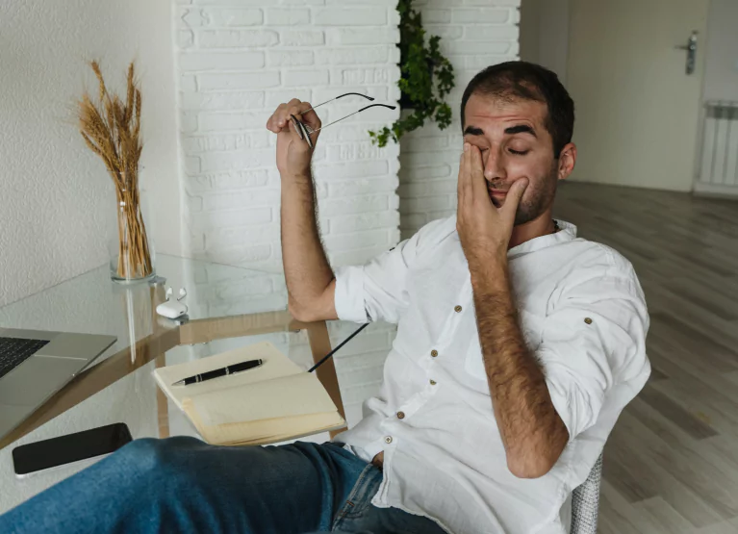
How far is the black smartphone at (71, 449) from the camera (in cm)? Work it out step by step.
Opposite edges: (12, 463), (129, 432)
Actual span across the view ≈ 18.7 cm
Span in the image = sqrt((129 - 12)^2 + (463 - 432)^2) = 121 px
Focal length ≈ 810 px
Depth = focal length * actual span / span in the image = 810 * 18.7 / 121 = 125.2 cm
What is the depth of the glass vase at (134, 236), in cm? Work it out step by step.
Opposite edges: (123, 200), (126, 283)
Actual span across the view ≈ 20.0 cm
Span in the image = sqrt((126 - 123)^2 + (283 - 200)^2) = 83 px
Depth = focal length * actual span / span in the image = 810 * 20.0 / 83 = 195.2 cm
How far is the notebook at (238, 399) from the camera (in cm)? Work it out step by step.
Opposite edges: (154, 370), (344, 425)
Actual span across the view ≈ 32.8 cm
Span in the image = sqrt((344 - 154)^2 + (425 - 370)^2) = 198 px
Depth = focal length * actual span / span in the image = 810 * 32.8 / 198 = 134.2 cm
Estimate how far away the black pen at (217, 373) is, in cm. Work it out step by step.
Opposite edges: (173, 385), (262, 360)
Actual span across the view ≈ 16.6 cm
Span in the image = sqrt((262 - 173)^2 + (385 - 360)^2) = 92 px
Depth = focal length * actual span / span in the image = 810 * 16.6 / 92 = 146.2 cm
